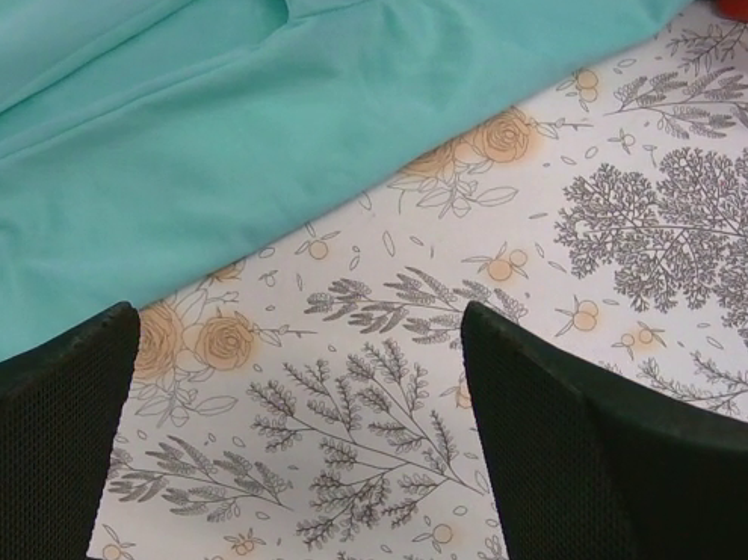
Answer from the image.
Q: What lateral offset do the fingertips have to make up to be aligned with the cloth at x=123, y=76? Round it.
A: left 9cm
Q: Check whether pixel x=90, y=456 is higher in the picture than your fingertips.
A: no
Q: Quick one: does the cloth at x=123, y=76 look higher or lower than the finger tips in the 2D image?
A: higher
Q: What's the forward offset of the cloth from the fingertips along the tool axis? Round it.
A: 18cm
